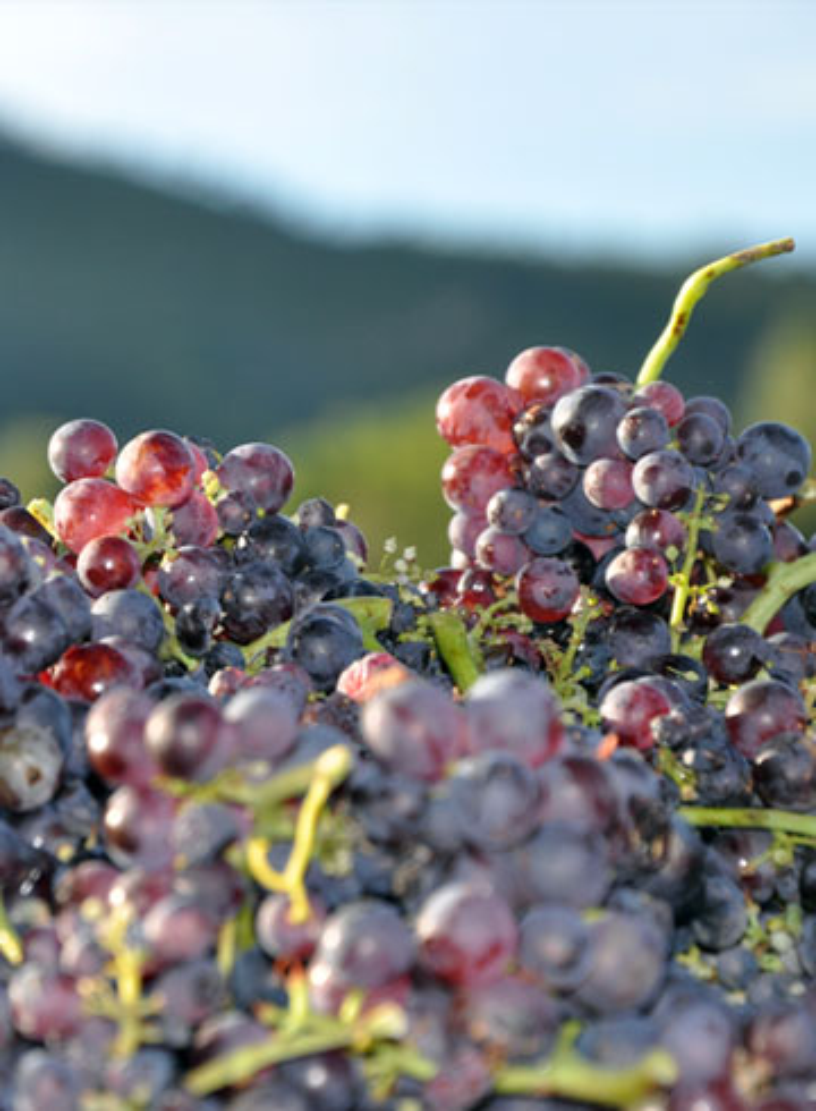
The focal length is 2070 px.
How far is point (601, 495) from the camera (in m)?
0.435
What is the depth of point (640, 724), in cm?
37.0
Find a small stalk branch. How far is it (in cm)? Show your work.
Pixel: (692, 300)
Edge pixels: (638, 384), (778, 239)
Size in the image = √((778 - 638)² + (384 - 239)²) = 202 px
Real size ≈ 4.3 cm
Distance = focal length · real size / size in the image = 2070 · 4.3 / 202 = 44.1 cm
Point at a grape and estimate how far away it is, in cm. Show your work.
Pixel: (413, 728)
Edge pixels: (363, 706), (461, 753)
Size in the image = √((461 - 363)² + (753 - 706)²) = 109 px
Real size ≈ 1.6 cm
Distance = focal length · real size / size in the image = 2070 · 1.6 / 109 = 30.4 cm
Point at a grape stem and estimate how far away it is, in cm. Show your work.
Pixel: (685, 572)
Edge pixels: (672, 649), (701, 484)
Size in the image = √((701 - 672)² + (649 - 484)²) = 168 px
Real size ≈ 3.4 cm
Distance = focal length · real size / size in the image = 2070 · 3.4 / 168 = 41.9 cm
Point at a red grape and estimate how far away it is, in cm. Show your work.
Pixel: (91, 511)
Edge pixels: (55, 524), (130, 497)
Size in the image = √((130 - 55)² + (524 - 497)²) = 80 px
Real size ≈ 1.6 cm
Distance = focal length · real size / size in the image = 2070 · 1.6 / 80 = 41.4 cm
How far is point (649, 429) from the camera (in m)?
0.429
